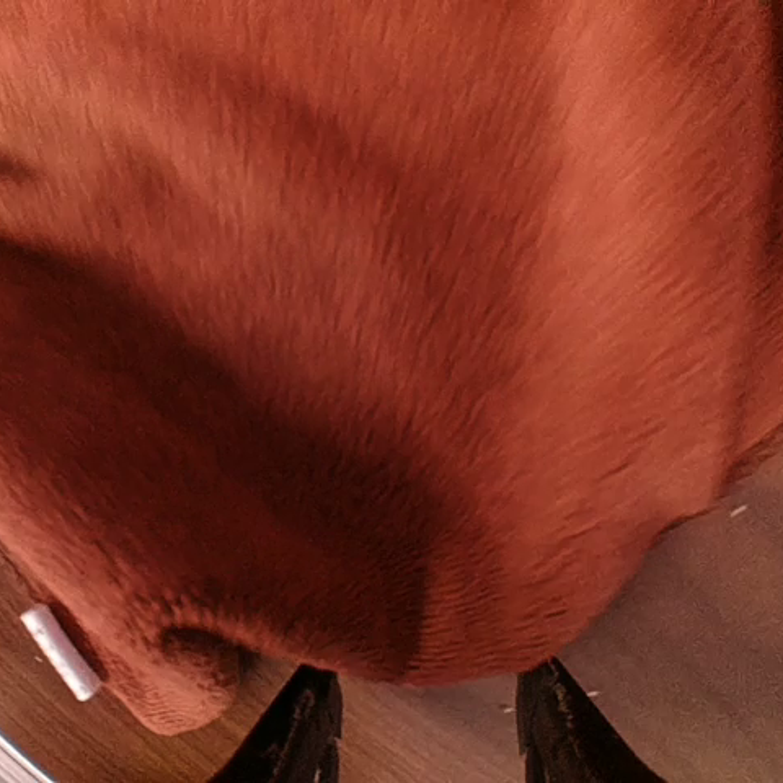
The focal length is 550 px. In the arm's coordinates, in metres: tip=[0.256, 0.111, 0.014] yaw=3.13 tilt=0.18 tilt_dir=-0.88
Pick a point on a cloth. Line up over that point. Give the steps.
Cloth: at (331, 335)
Going straight down, the gripper lands at: (431, 672)
Error right in the image ≈ -0.015 m
Error up in the image ≈ 0.062 m
Image right, in the arm's axes = (cos(yaw), sin(yaw)) = (cos(3.13), sin(3.13)) = (-1.000, 0.012)
Image up, in the arm's axes = (-sin(yaw), cos(yaw)) = (-0.012, -1.000)
Move = error right × image right + error up × image up = -0.015 × (-1.000, 0.012) + 0.062 × (-0.012, -1.000) = (0.014, -0.062) m
Goal = tip + move = (0.256, 0.111) + (0.014, -0.062) = (0.270, 0.049) m
Length of the move = √(0.014² + (-0.062)²) = 0.064 m
Lined up before the move (within 0.02 m)? 0.064 ≥ 0.02, so no
